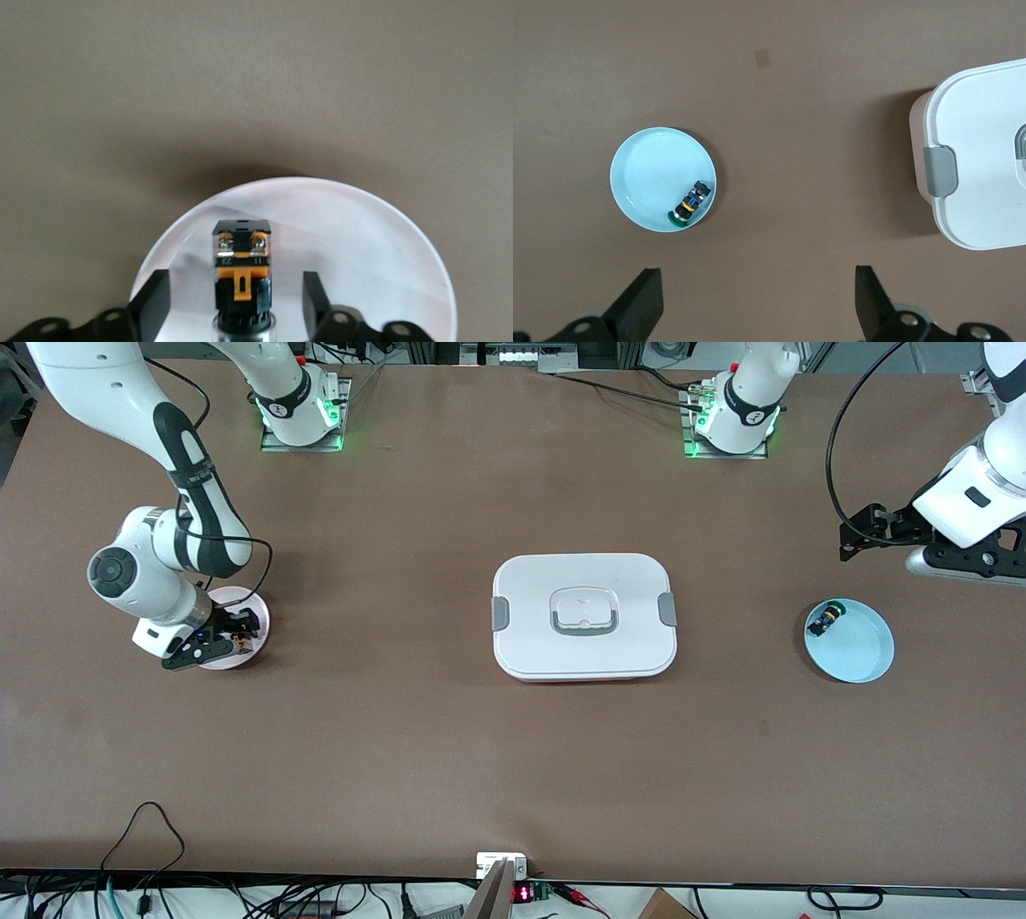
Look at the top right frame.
[INFO] the white lidded container at (981, 137) lateral offset from jaws (millimetres; positive means right): 257
[INFO] fingertips to the green cap at (690, 205) along approach axis (millimetres): 376
[INFO] jaw tips to the white lidded container at (981, 137) forward along the tool axis (millimetres): 242
[INFO] the green cap at (690, 205) left/right from fingers (millimetres; use signs: + is right): -143
